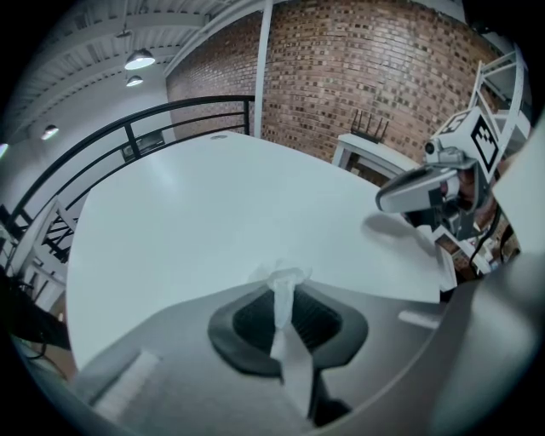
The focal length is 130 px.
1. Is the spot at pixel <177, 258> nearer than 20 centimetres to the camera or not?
Yes
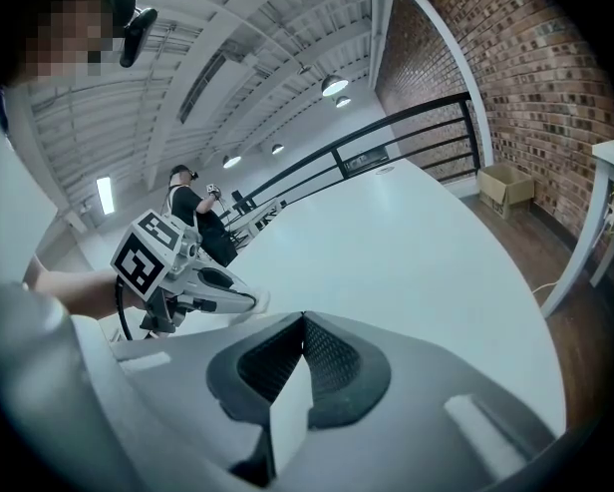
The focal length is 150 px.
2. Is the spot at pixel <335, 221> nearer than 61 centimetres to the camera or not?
Yes
